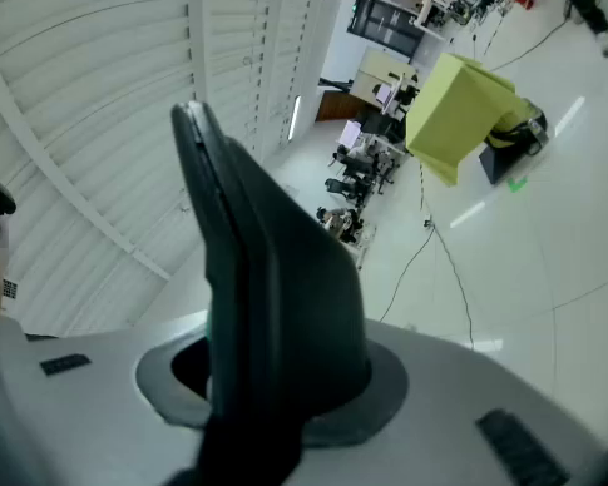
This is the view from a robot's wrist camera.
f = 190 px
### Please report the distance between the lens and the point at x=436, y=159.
Depth: 3.5 feet.

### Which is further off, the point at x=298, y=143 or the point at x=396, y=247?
The point at x=298, y=143 is further away.

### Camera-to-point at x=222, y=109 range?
It's 7.3 feet away.

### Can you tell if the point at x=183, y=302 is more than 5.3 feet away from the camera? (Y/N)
Y

